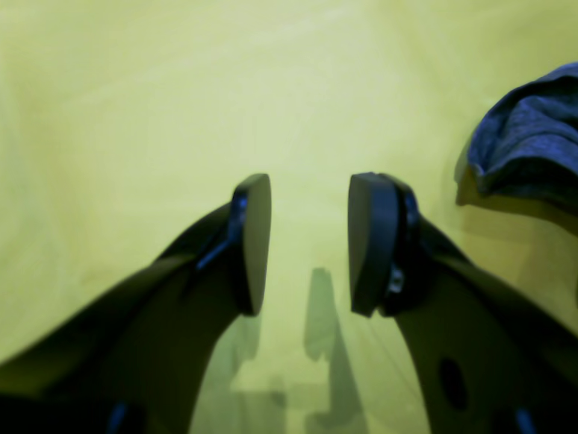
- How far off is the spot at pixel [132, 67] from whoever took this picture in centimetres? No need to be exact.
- 22 centimeters.
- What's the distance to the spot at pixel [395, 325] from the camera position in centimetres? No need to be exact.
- 17 centimeters.
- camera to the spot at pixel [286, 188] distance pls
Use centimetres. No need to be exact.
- 19 centimeters.
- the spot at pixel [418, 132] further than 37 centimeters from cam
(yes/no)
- No.
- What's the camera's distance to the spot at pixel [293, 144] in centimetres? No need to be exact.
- 20 centimeters.
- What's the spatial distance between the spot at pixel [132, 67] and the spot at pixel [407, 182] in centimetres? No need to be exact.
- 19 centimeters.
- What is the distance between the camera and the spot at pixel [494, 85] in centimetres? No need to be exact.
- 19 centimeters.
